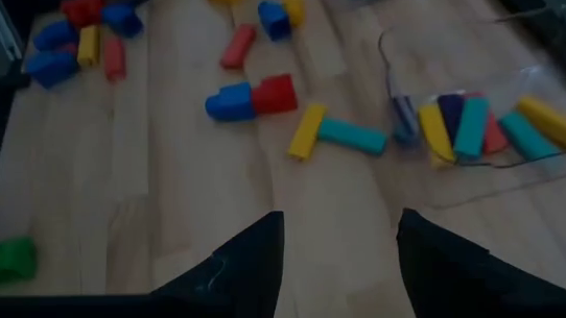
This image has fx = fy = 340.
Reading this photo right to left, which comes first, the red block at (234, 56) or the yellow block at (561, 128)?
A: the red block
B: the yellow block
B
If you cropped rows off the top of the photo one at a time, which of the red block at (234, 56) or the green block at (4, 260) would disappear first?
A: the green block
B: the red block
B
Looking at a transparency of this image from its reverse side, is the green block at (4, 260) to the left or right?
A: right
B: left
A
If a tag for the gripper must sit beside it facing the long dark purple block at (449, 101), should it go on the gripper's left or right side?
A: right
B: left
A
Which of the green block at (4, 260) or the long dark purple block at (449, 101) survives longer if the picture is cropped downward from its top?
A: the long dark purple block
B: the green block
B
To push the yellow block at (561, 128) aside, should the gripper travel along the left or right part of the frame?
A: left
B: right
B
